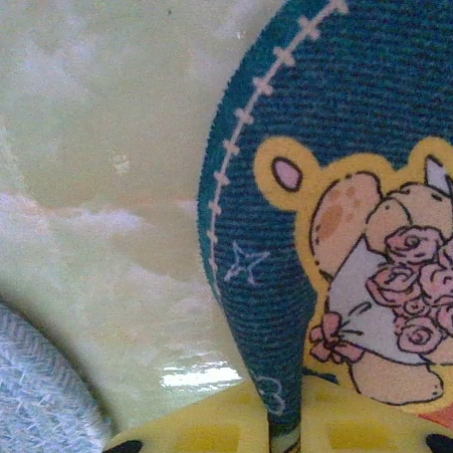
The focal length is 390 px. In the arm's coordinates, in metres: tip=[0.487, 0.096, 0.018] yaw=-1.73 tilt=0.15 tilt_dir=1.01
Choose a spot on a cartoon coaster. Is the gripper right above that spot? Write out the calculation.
Cartoon coaster: pixel (397, 191)
Going straight down, the gripper lands at: (283, 394)
Error right in the image ≈ 0.022 m
Error up in the image ≈ 0.049 m
Image right, in the arm's axes = (cos(yaw), sin(yaw)) = (cos(-1.73), sin(-1.73)) = (-0.159, -0.987)
Image up, in the arm's axes = (-sin(yaw), cos(yaw)) = (0.987, -0.159)
Move = error right · image right + error up · image up = 0.022 · (-0.159, -0.987) + 0.049 · (0.987, -0.159) = (0.045, -0.030) m
Target = tip + move = (0.487, 0.096) + (0.045, -0.030) = (0.532, 0.066) m
Length of the move = √(0.045² + (-0.030)²) = 0.054 m
Lined up (within 0.02 m)? 0.054 ≥ 0.02, so no
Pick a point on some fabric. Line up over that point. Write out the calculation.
Fabric: pixel (28, 422)
Going straight down, the gripper lands at: (283, 394)
Error right in the image ≈ -0.069 m
Error up in the image ≈ -0.014 m
Image right, in the arm's axes = (cos(yaw), sin(yaw)) = (cos(-1.73), sin(-1.73)) = (-0.159, -0.987)
Image up, in the arm's axes = (-sin(yaw), cos(yaw)) = (0.987, -0.159)
Move = error right · image right + error up · image up = -0.069 · (-0.159, -0.987) + (-0.014) · (0.987, -0.159) = (-0.003, 0.070) m
Target = tip + move = (0.487, 0.096) + (-0.003, 0.070) = (0.484, 0.166) m
Length of the move = √((-0.003)² + 0.070²) = 0.070 m
Already lined up (within 0.02 m)? 0.070 ≥ 0.02, so no
